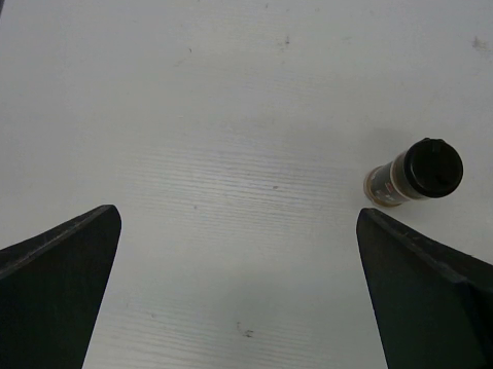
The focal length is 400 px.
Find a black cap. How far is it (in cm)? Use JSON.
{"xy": [432, 163], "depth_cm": 27.0}
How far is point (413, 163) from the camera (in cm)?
26.9
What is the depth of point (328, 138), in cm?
37.8
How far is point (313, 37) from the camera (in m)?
0.396
